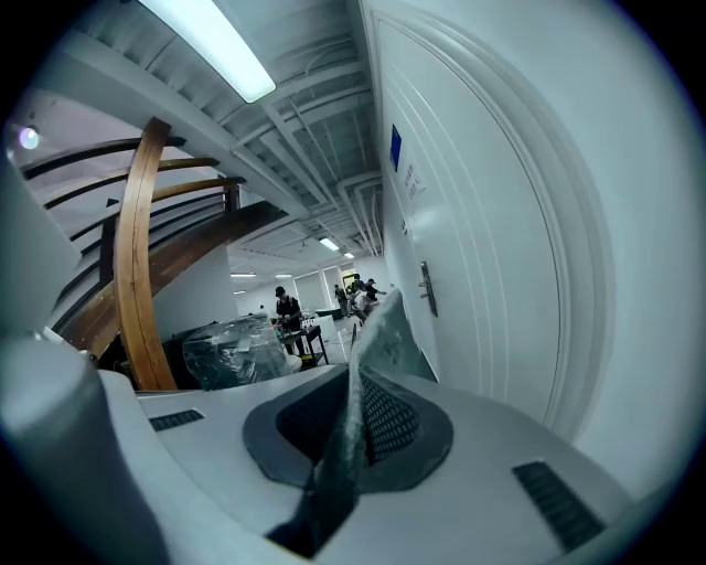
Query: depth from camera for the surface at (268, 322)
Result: 1.38 m
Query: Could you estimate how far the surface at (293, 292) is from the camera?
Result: 4.68 m
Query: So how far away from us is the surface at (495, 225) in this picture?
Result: 0.29 m
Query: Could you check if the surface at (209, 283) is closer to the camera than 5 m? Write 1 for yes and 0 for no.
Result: 1
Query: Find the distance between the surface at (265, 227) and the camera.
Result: 2.39 m
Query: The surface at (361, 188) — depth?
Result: 1.81 m
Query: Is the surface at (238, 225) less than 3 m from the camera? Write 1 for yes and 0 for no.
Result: 1
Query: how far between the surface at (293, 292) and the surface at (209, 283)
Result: 2.73 m
